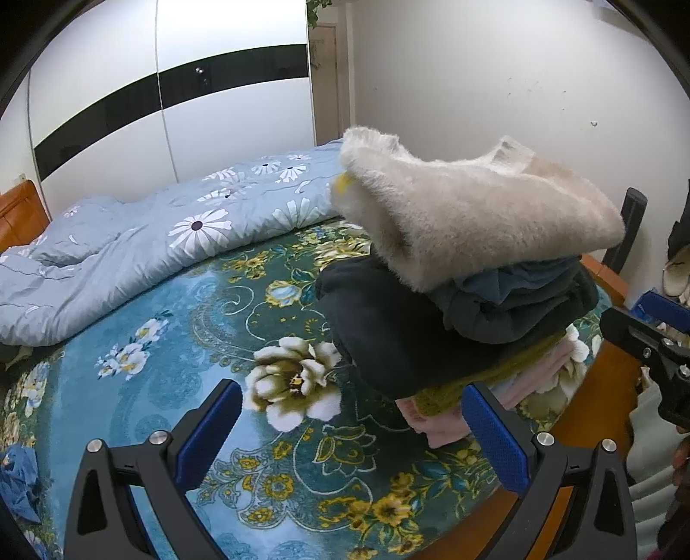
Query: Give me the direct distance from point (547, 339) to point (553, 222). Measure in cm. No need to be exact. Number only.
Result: 19
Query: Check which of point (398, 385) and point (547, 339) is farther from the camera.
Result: point (547, 339)
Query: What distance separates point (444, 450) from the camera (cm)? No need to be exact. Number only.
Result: 28
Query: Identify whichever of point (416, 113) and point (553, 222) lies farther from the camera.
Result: point (416, 113)
